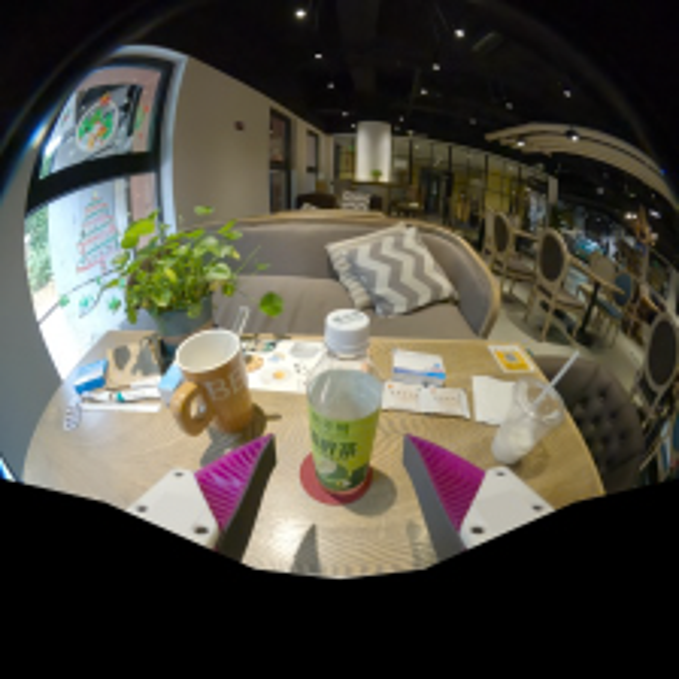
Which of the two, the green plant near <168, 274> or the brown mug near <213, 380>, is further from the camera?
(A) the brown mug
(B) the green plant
(B) the green plant

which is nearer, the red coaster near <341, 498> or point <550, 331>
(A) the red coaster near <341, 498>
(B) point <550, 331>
(A) the red coaster near <341, 498>

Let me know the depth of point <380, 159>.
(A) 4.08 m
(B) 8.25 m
(A) 4.08 m

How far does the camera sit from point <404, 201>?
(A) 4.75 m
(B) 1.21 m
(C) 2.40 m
(A) 4.75 m

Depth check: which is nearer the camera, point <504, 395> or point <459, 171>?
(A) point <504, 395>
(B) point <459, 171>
(A) point <504, 395>

